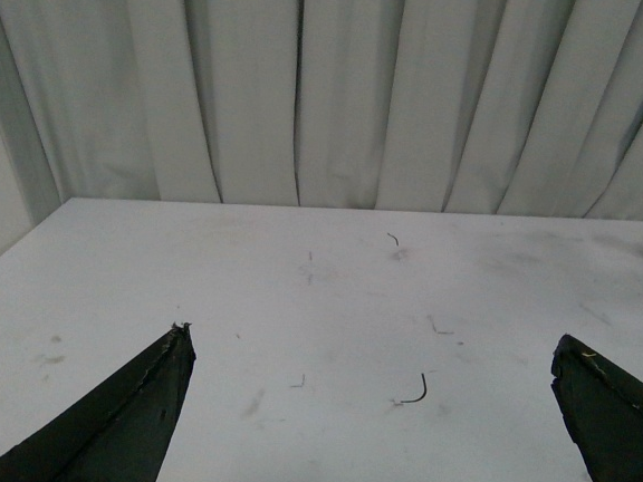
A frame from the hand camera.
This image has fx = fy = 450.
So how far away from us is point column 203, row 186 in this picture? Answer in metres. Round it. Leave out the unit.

0.68

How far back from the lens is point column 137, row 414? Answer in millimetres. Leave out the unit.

77

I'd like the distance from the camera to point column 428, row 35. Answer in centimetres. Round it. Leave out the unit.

53

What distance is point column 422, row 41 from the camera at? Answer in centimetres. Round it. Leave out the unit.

53

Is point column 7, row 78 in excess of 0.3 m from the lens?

Yes

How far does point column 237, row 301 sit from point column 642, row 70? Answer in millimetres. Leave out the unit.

572

